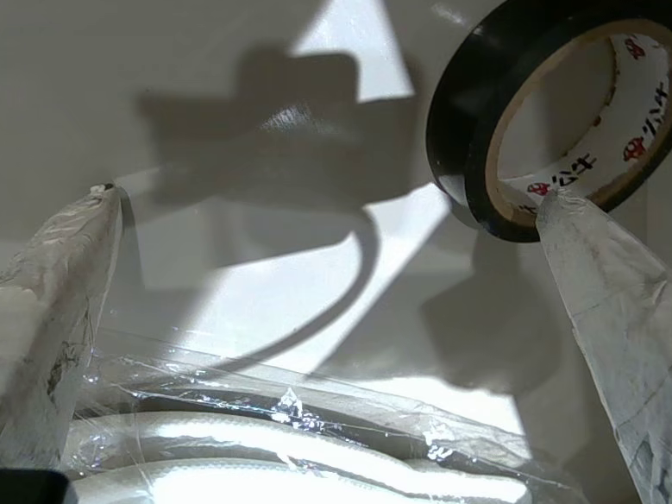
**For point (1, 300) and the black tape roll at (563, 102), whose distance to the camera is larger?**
the black tape roll at (563, 102)

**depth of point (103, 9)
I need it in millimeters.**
~104 mm

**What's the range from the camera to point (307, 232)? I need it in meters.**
~0.151 m

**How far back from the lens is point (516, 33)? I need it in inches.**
~4.9 in

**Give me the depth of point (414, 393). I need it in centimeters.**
~20.8 cm

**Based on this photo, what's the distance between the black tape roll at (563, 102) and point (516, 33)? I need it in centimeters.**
~3.7 cm

